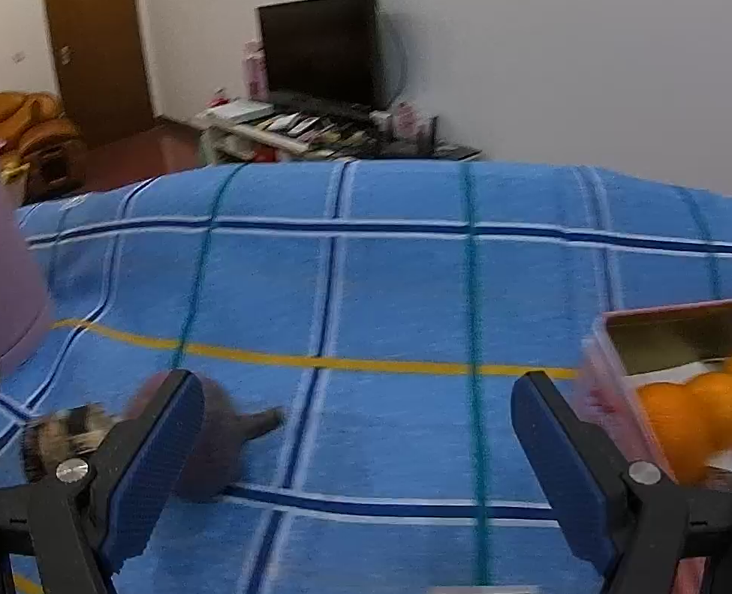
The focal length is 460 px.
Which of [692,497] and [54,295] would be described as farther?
[54,295]

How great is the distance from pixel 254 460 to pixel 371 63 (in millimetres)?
1589

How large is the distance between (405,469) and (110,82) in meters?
4.477

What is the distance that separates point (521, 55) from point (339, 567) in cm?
142.0

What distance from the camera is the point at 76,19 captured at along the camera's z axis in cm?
290.8

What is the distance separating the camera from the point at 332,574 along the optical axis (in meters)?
0.142

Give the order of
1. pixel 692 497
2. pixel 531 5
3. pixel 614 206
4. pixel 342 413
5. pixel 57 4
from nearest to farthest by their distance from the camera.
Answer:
pixel 692 497 → pixel 342 413 → pixel 614 206 → pixel 531 5 → pixel 57 4

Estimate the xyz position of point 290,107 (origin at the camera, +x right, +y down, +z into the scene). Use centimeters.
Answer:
(-34.2, -85.7, 195.2)

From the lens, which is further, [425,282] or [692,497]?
[425,282]

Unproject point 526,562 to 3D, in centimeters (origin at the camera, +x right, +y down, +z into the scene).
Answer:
(5.7, 9.7, 13.9)

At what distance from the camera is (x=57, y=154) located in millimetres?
2501

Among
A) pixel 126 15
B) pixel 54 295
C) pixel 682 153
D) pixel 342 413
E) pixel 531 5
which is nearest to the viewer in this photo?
pixel 342 413

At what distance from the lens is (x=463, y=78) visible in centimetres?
139.0

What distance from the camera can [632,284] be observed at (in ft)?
0.748

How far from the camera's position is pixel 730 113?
80.6cm

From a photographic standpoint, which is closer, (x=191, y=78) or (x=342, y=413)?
(x=342, y=413)

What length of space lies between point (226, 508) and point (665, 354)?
213mm

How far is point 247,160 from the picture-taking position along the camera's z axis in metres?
2.075

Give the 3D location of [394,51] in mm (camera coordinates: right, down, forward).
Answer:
(112, -918, 1553)

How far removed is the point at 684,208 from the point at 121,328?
362 millimetres

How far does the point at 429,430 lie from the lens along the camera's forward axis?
19.4 cm

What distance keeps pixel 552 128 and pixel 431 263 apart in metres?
1.223

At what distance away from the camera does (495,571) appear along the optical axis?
0.137 m
